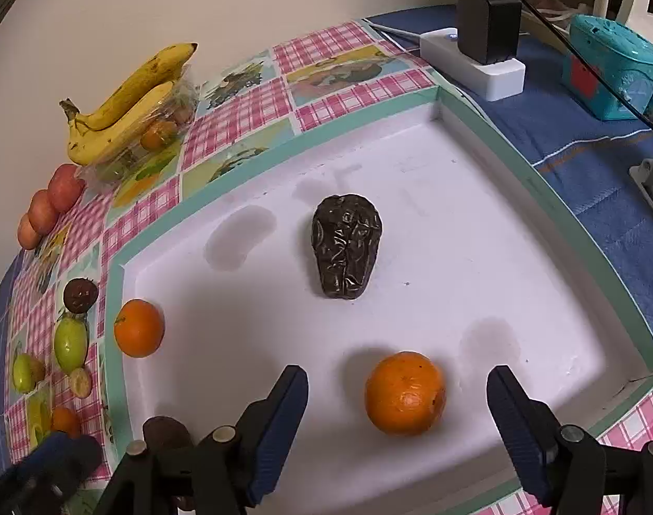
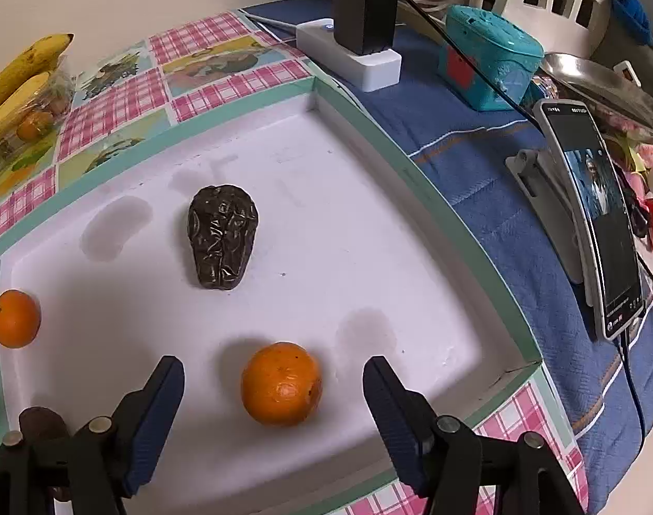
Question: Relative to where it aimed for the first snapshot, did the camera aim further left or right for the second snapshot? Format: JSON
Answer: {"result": "right"}

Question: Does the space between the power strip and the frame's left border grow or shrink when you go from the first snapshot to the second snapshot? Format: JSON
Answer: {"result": "shrink"}

